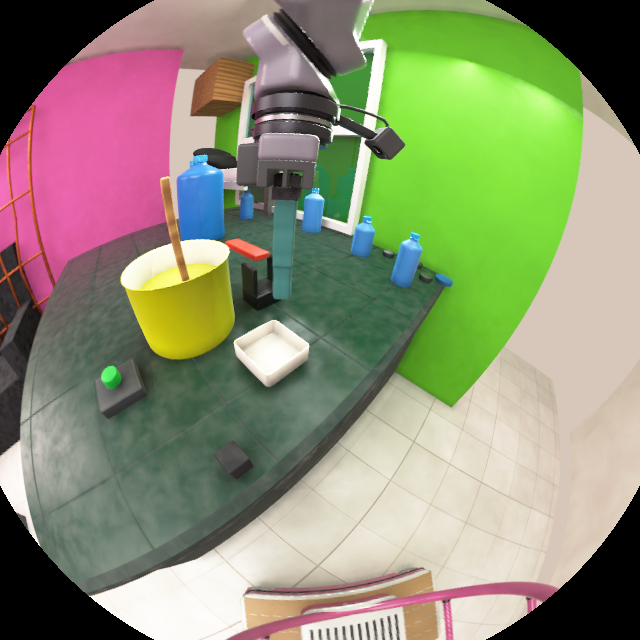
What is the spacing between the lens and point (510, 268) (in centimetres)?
75.7

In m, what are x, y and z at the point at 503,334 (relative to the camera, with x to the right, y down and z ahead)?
(1.010, 0.080, 0.894)

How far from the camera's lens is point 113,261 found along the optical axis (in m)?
0.791

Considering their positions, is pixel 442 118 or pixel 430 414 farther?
pixel 430 414

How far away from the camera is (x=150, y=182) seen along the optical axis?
1.172m

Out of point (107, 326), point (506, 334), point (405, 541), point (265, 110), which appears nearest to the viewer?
point (265, 110)

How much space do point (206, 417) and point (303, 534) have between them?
34.99 inches

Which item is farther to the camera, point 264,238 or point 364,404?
point 264,238

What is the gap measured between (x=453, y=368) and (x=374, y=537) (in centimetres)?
109.6

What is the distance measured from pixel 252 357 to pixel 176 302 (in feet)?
0.663

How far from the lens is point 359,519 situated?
2.403 feet

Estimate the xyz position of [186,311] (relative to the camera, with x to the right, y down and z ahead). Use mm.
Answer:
(-258, -16, 365)

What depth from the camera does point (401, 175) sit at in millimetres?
931

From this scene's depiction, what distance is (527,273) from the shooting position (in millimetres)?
697

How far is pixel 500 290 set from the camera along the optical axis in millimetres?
835

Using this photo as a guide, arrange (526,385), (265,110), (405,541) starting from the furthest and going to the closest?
1. (526,385)
2. (405,541)
3. (265,110)

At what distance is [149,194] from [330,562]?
8.977 feet

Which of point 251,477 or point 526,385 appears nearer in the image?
point 251,477

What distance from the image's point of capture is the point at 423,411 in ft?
4.191

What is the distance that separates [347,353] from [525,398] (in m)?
2.232

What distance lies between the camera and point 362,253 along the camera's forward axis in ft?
3.333

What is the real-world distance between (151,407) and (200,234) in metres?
0.917

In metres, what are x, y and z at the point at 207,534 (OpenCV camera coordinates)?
(-0.164, 0.312, 0.173)
